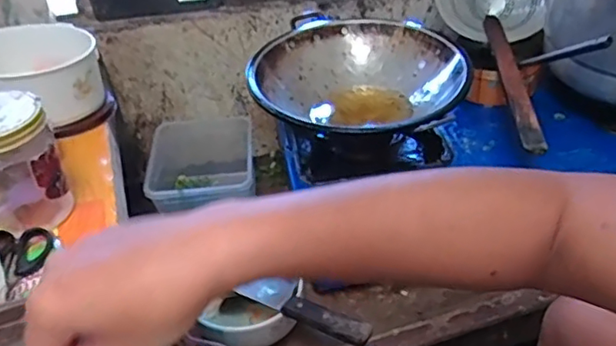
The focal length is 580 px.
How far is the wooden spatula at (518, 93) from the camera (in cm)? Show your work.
Edges: (491, 15), (537, 154)
Real size ≈ 22.2 cm
Size in pixels = √((537 - 491)² + (154 - 15)²) = 146 px
Depth = focal length · real size / size in pixels = 580 · 22.2 / 146 = 88.2 cm
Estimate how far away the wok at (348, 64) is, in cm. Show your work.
Edges: (244, 77), (470, 77)
Real size ≈ 33.7 cm
Size in pixels = 470 - 244 = 226 px
Depth = focal length · real size / size in pixels = 580 · 33.7 / 226 = 86.5 cm
